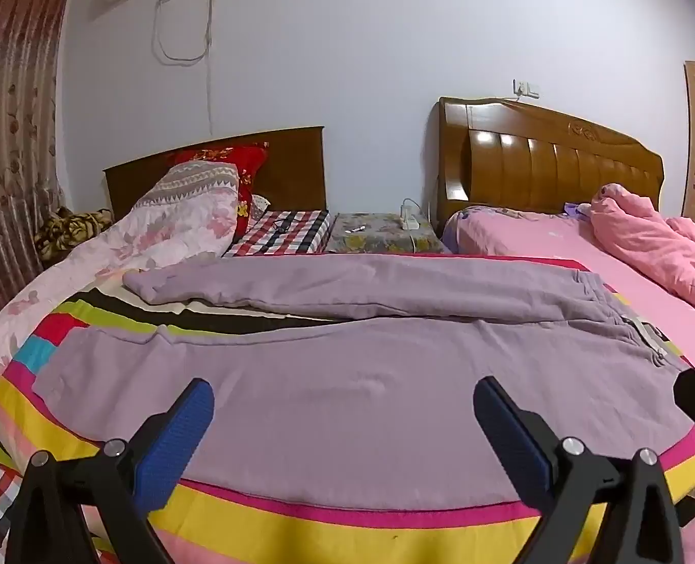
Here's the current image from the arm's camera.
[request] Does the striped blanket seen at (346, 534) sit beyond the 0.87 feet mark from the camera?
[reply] No.
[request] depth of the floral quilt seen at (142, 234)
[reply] 4.0 feet.
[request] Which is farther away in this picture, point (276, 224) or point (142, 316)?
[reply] Point (276, 224).
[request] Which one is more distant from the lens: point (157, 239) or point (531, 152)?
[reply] Point (531, 152).
